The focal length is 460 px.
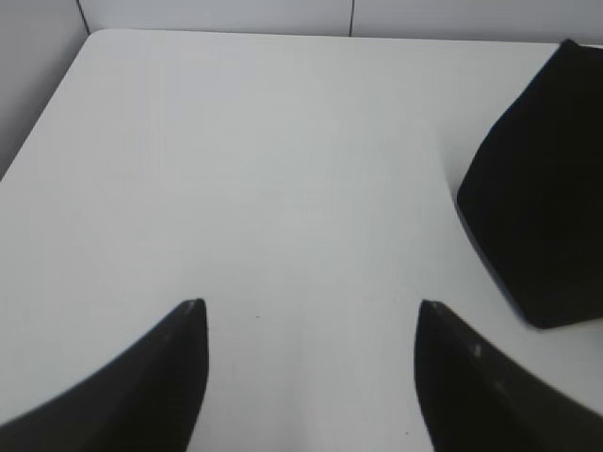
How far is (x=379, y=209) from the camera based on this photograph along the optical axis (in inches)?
18.02

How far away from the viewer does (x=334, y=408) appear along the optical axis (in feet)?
1.061

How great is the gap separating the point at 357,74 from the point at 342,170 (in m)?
0.200

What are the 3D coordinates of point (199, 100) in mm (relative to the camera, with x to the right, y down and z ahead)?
(-129, -139, 571)

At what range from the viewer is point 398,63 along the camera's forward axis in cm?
65.6

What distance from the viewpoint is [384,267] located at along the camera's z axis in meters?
0.409

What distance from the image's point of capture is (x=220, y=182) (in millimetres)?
473

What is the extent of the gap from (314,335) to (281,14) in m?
0.505

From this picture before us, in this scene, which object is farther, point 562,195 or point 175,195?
point 175,195

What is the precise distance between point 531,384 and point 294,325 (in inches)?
11.63

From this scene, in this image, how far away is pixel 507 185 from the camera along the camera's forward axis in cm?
38.2

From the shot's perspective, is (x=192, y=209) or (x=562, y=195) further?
(x=192, y=209)

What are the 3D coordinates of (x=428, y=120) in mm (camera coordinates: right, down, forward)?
(151, -114, 566)

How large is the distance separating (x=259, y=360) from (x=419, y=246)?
181mm

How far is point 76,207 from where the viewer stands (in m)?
0.438

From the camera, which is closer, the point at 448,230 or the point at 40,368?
the point at 40,368

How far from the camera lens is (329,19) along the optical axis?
2.257ft

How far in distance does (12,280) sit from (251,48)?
1.441 ft

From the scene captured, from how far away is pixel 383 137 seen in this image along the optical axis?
0.538m

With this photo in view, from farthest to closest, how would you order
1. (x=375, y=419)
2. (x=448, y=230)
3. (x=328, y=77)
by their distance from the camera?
(x=328, y=77)
(x=448, y=230)
(x=375, y=419)

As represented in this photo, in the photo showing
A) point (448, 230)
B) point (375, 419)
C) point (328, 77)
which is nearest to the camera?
point (375, 419)

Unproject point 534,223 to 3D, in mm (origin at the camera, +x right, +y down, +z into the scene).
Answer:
(176, 8, 356)

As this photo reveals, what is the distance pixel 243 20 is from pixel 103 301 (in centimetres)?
48.0
